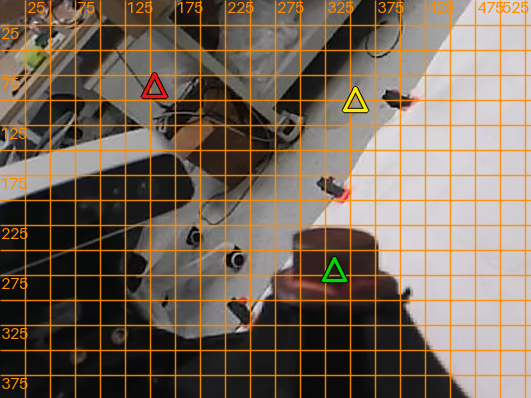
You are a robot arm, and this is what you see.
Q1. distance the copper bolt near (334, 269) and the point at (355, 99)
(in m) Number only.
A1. 2.16

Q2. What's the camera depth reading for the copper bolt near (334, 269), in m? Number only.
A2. 0.11

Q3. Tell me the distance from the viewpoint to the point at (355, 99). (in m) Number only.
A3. 2.22

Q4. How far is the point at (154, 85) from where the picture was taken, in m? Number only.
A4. 2.59

